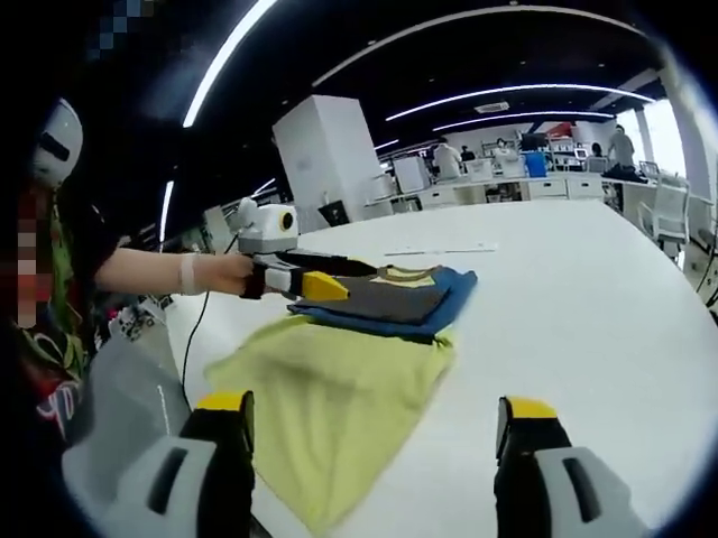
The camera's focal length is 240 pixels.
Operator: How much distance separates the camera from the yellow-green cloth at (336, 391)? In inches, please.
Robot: 9.3 inches.
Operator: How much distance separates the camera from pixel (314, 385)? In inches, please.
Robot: 10.0 inches.
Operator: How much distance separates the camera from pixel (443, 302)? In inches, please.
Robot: 13.0 inches.
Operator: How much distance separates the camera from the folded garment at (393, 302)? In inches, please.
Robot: 14.9 inches.
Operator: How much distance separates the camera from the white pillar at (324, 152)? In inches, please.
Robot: 105.8 inches.
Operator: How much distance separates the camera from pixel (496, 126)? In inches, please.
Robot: 176.7 inches.
